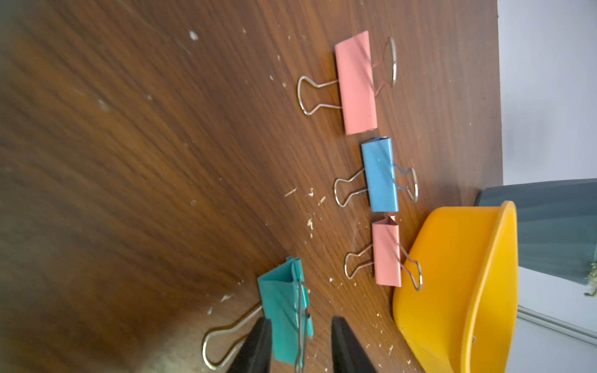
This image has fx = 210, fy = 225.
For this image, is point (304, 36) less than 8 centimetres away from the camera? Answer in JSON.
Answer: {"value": false}
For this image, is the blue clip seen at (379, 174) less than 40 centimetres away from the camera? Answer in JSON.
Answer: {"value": true}
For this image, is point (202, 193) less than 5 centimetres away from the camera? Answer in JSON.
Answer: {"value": false}
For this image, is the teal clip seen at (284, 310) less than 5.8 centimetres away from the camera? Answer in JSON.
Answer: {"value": false}
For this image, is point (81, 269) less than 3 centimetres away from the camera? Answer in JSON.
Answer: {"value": false}
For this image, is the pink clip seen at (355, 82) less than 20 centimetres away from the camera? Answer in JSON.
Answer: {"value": true}
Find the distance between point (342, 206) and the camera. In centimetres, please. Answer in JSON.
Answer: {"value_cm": 15.5}
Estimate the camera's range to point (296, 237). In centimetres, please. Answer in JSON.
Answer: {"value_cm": 13.2}
